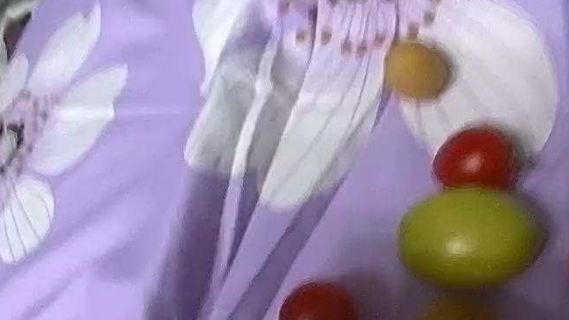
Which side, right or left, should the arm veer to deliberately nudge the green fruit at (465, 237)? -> right
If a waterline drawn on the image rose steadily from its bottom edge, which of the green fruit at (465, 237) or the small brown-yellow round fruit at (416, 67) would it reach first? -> the green fruit
